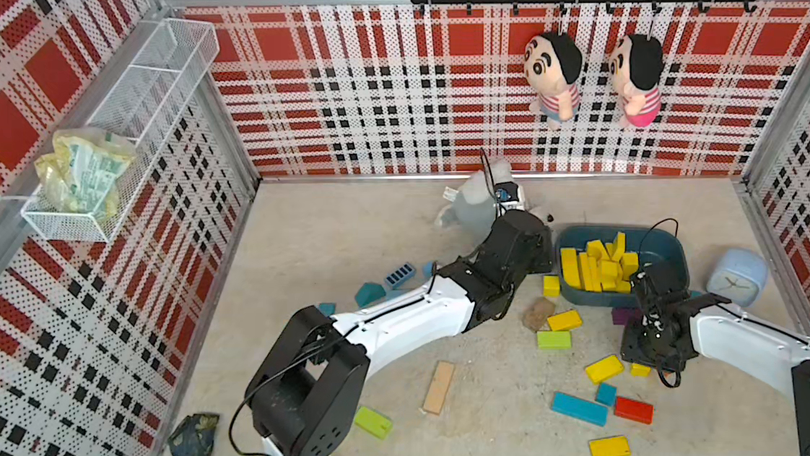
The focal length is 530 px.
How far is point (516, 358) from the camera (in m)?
0.952
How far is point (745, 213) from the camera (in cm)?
119.1
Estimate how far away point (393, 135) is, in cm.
120.7
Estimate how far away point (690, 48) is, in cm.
103.0
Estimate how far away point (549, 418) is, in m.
0.884
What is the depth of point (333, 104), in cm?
112.6
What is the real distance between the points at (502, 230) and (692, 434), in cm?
50.5
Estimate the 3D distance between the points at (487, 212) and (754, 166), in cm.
65.3
